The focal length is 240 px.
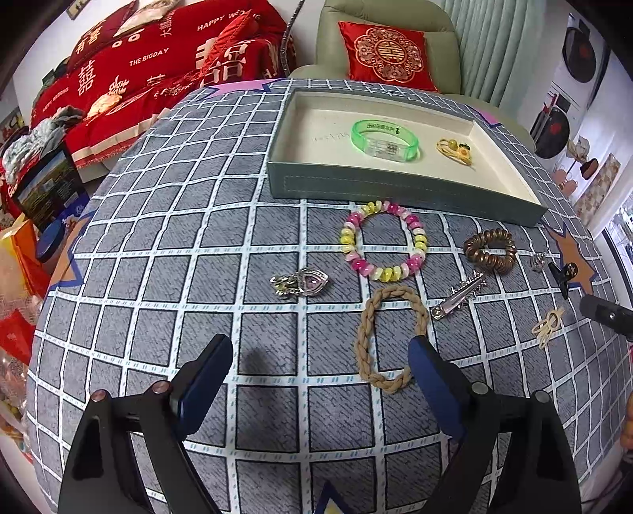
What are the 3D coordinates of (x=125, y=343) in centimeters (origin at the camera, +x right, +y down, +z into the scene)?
(-12.9, 4.9, 12.0)

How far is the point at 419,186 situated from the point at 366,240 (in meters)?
0.064

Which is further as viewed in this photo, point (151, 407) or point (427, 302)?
point (427, 302)

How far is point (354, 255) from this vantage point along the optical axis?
15.6 cm

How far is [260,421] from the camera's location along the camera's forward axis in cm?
10.8

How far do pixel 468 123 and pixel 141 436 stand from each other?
0.523 metres

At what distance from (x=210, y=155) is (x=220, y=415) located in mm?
248

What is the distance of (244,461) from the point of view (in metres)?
0.094

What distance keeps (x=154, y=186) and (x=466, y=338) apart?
1.007 feet

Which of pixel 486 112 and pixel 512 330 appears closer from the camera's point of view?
pixel 512 330

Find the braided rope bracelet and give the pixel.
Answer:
(391, 336)

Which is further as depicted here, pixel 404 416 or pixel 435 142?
pixel 435 142

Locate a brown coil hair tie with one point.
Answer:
[491,251]

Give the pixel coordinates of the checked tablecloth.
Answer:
(158, 257)

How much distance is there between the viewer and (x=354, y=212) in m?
0.178

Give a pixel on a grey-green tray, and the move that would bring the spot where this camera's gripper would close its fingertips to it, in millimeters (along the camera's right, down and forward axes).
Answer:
(395, 185), offset (59, -100, 44)

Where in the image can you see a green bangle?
(385, 139)

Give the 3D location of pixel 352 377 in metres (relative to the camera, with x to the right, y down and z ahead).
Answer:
(0.018, 0.058, 0.123)

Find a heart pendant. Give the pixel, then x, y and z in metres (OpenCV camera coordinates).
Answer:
(302,282), at (-0.010, 0.007, 0.148)

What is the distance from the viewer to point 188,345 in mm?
126

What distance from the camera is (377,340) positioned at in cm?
13.5

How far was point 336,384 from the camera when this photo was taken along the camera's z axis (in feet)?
0.396

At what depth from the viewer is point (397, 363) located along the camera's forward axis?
0.417 ft
